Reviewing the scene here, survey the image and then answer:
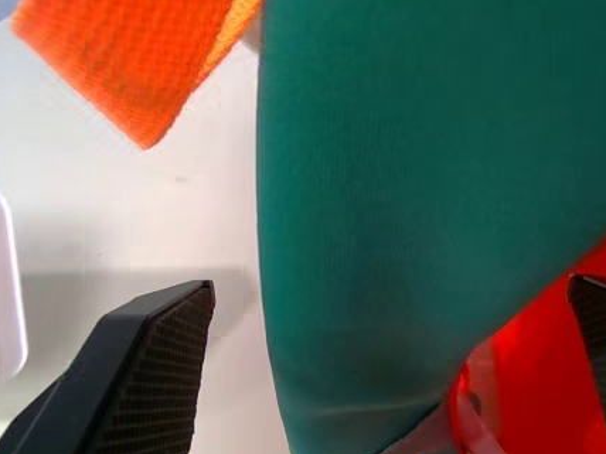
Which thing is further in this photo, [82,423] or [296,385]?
[296,385]

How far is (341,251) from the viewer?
0.248 ft

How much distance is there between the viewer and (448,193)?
69 millimetres

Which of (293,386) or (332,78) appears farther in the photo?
(293,386)

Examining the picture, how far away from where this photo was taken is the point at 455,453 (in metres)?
0.12

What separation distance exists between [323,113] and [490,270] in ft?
0.10

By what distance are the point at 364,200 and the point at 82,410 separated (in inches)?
1.62

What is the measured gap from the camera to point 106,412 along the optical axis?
63 millimetres

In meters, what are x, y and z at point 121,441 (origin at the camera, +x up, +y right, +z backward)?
(-0.025, -0.021, -0.065)

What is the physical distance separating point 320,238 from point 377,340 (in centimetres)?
2.1

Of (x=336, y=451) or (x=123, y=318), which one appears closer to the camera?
(x=123, y=318)

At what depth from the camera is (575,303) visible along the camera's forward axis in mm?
97

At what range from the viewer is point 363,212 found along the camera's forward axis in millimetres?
71

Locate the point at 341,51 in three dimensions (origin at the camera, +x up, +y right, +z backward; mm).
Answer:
(19, 4, -62)

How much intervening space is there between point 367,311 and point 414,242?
15 millimetres

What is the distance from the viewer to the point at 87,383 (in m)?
0.07

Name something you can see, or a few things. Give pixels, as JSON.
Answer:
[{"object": "teal strap", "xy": [469, 185]}]

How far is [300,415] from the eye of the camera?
108 millimetres
